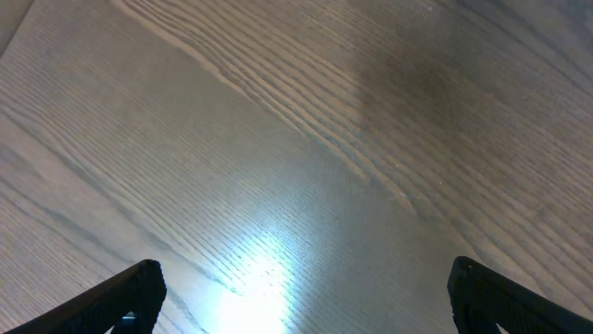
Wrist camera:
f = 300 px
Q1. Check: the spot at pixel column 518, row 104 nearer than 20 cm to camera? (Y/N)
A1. N

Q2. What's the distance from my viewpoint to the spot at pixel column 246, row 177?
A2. 33.5 cm

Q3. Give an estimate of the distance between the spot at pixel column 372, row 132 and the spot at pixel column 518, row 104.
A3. 14.7 cm

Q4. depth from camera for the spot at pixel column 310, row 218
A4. 32.6 cm

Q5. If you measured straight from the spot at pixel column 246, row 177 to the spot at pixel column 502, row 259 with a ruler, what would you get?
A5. 27.9 cm

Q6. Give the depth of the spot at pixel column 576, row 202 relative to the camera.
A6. 29.3 cm

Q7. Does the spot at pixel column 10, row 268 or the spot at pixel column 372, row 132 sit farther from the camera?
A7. the spot at pixel column 10, row 268

